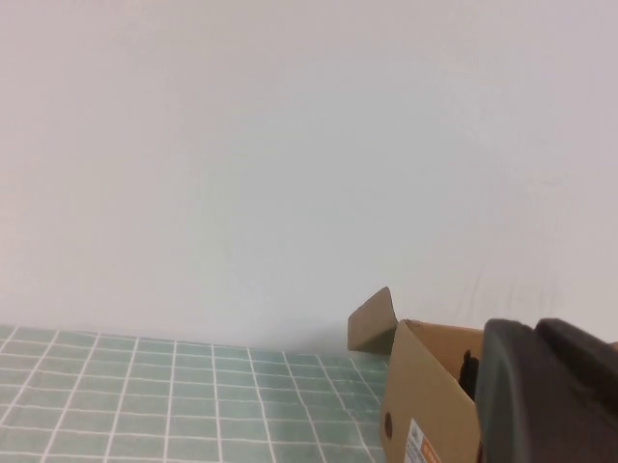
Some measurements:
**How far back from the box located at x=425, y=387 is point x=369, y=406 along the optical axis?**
15.6 cm

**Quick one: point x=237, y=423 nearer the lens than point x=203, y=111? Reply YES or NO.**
YES

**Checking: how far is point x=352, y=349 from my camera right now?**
79.2 cm

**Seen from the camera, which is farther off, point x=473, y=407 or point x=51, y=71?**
point x=51, y=71

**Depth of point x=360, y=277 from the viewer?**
78.1 cm

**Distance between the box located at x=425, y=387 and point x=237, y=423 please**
19.5 cm

